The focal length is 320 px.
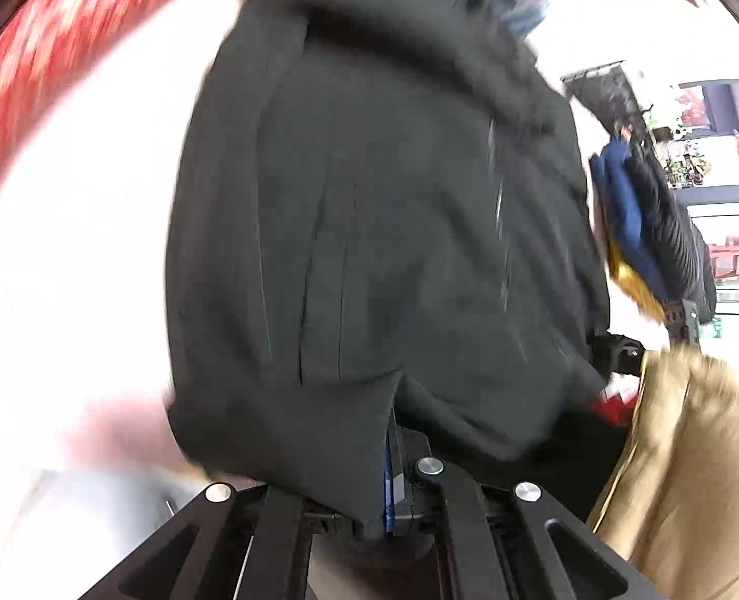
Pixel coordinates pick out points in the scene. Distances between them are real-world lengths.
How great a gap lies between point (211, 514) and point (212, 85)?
0.865 ft

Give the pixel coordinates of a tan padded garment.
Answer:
(691, 479)

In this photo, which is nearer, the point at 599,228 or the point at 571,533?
the point at 571,533

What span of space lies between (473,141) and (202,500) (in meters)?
0.344

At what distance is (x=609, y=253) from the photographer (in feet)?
1.605

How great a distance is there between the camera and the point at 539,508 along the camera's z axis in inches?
2.34

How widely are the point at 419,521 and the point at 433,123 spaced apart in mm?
302

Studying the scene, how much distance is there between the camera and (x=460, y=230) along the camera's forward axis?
0.266 meters

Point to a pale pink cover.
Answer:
(67, 260)

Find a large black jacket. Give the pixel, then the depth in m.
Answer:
(374, 234), 0.234 m

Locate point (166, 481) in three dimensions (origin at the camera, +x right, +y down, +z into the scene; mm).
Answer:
(-147, 126, 163)

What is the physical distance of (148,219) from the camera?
161 millimetres

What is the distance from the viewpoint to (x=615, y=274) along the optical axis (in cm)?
47.7

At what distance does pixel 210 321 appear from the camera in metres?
0.177

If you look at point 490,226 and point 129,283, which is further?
point 490,226

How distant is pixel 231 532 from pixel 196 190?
0.186 m

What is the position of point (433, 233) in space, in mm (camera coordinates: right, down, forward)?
(52, -55, 254)

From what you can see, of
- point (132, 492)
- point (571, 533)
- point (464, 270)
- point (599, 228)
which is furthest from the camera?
point (599, 228)

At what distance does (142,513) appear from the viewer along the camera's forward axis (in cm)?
14.8

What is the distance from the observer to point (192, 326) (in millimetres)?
175
